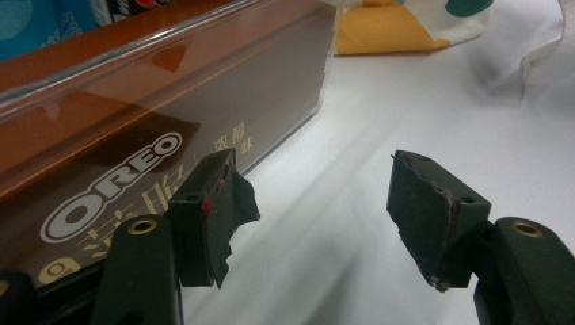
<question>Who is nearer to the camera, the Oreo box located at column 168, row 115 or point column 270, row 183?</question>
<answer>The Oreo box located at column 168, row 115 is nearer the lens.</answer>
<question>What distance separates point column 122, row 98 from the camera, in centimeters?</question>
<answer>Close to 7.0 centimeters.</answer>
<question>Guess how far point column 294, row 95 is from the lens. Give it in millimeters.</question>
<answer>Roughly 142 millimeters.</answer>
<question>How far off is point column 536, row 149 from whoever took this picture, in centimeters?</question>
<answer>I'd estimate 17.0 centimeters.</answer>
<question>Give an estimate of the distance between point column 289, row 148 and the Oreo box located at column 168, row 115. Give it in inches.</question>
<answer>approx 3.1 inches</answer>
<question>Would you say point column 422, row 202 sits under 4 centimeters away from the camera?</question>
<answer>No</answer>
